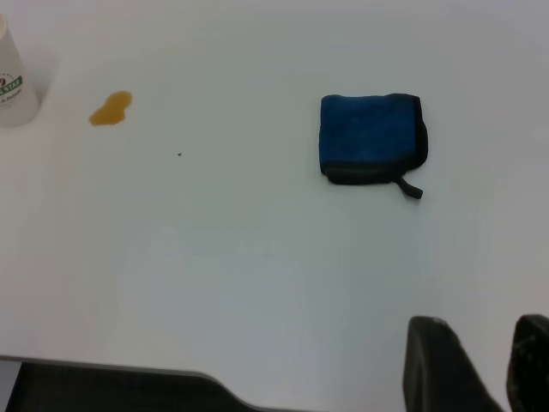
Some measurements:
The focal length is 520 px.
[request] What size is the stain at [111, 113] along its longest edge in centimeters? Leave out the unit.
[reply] 5.7
